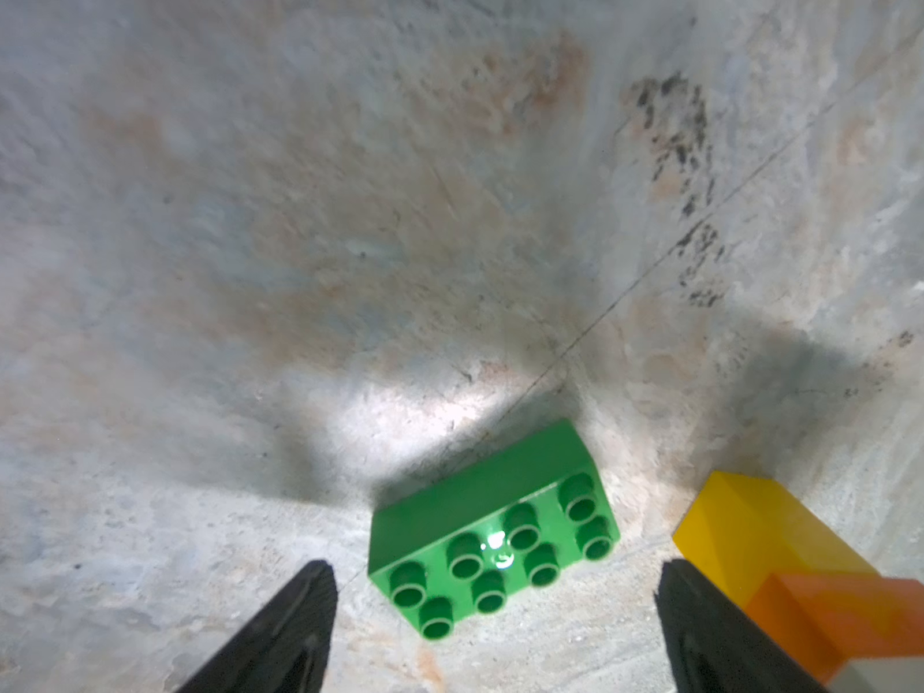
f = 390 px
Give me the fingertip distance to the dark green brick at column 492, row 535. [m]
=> Approx. 0.009 m.
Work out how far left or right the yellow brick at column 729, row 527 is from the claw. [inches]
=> 3.0 in right.
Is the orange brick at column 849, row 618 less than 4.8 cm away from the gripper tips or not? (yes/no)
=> No.
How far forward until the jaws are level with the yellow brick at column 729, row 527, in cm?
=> Approx. 2.6 cm.
